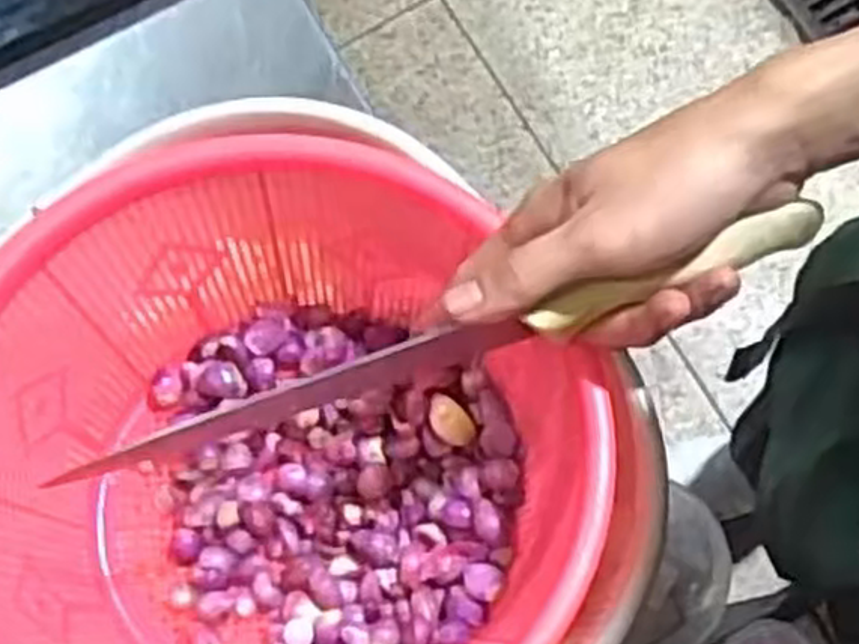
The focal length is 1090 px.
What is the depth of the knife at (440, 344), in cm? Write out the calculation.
Opposite edges: (61, 486), (825, 212)
Actual size across the view ≈ 30.1 cm
Apparent size = √((825 − 61)² + (486 − 212)²) = 812 px
Distance from the camera = focal length × actual size / apparent size = 1090 × 30.1 / 812 = 40.4 cm
